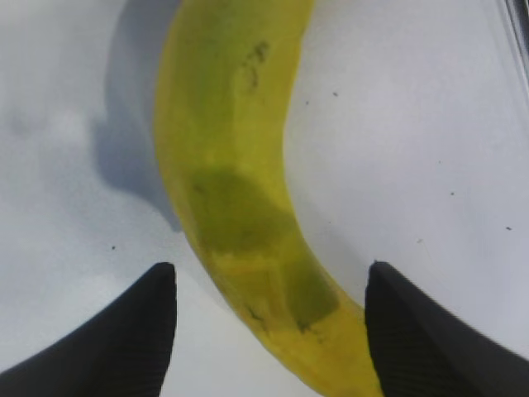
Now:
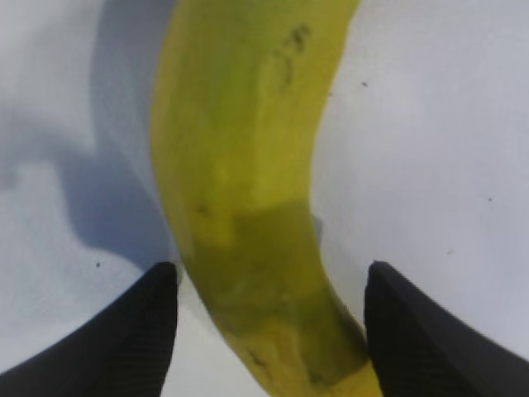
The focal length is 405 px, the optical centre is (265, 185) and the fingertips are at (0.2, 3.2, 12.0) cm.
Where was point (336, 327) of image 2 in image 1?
[316, 282]
